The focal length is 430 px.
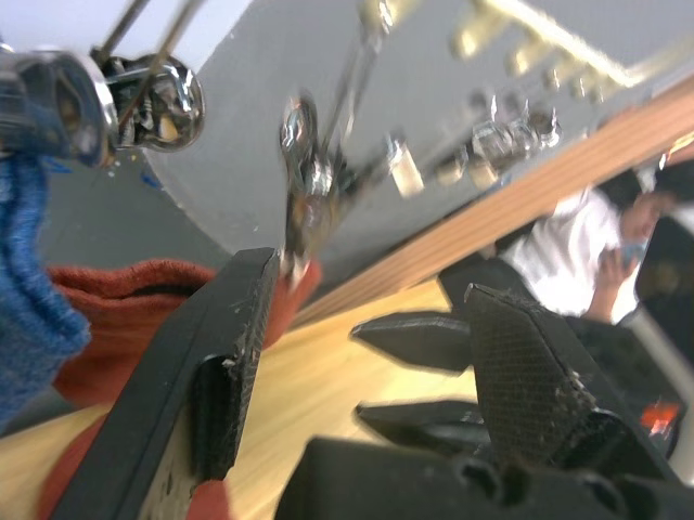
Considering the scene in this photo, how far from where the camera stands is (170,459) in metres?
0.05

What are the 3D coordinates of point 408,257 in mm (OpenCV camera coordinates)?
(81, -1, 553)

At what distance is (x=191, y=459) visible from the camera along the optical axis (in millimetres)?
61

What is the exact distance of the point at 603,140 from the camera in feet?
1.33

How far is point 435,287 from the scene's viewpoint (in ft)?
2.02

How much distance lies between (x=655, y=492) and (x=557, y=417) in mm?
16

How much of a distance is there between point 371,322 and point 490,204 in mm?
357

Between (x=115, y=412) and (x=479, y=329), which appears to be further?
(x=479, y=329)

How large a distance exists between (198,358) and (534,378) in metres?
0.06

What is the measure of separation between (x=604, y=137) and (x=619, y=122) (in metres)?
0.02

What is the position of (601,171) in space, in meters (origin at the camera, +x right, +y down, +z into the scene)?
(0.248, -0.084, 0.410)

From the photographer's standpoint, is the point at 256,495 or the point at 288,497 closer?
the point at 288,497

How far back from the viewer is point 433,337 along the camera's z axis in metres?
0.17

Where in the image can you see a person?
(586, 249)

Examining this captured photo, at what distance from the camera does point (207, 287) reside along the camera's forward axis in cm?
7.6

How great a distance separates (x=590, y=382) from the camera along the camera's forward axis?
66mm

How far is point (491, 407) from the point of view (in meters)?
0.09

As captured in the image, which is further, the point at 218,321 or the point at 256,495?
the point at 256,495
